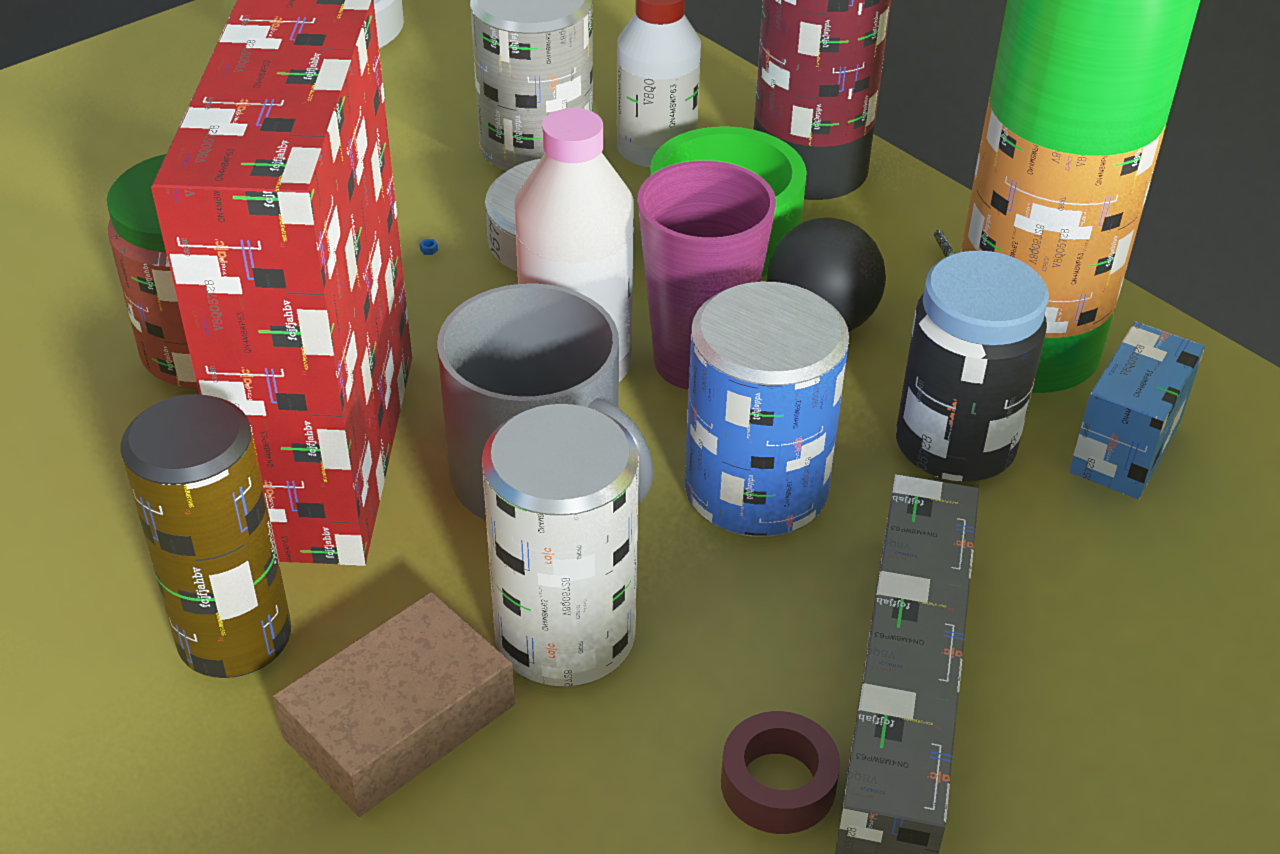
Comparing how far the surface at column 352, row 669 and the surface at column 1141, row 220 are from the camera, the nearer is the surface at column 352, row 669.
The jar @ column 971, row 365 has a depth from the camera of 786 mm.
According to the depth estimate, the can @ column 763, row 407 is 752 mm from the camera.
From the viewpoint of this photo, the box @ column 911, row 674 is 695 mm away.
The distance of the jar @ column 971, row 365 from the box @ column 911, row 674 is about 169 mm.
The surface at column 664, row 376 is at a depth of 900 mm.
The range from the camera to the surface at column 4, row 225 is 997 mm.
